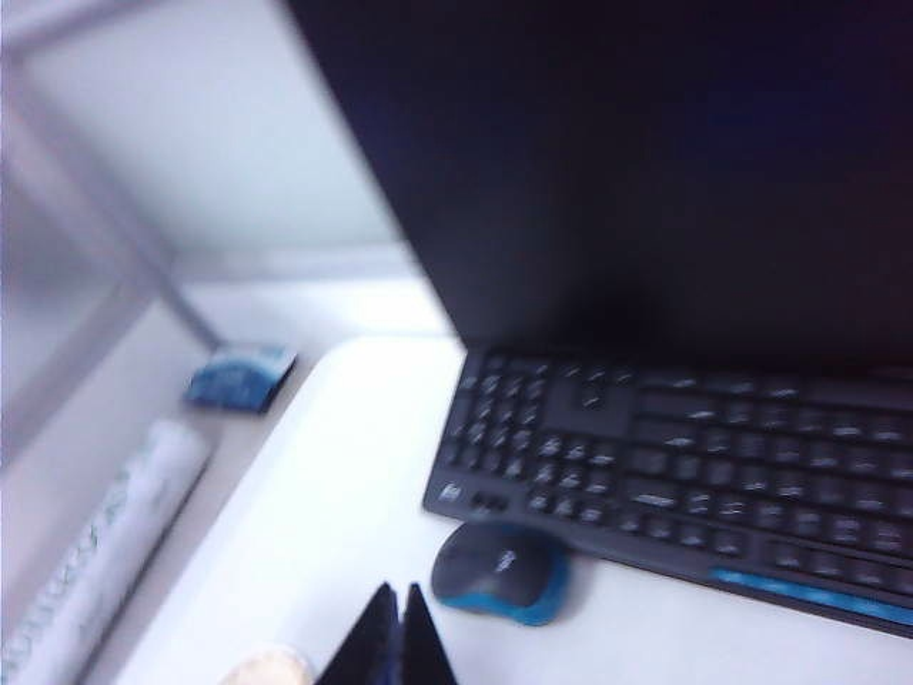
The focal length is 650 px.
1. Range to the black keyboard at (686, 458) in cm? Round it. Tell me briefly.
Around 40 cm.
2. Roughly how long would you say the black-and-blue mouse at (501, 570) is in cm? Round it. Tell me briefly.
Around 9 cm long.
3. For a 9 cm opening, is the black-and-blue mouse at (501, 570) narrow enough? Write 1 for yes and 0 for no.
1
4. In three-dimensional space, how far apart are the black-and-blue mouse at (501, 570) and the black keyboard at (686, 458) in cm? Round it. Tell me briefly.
I get 13 cm.
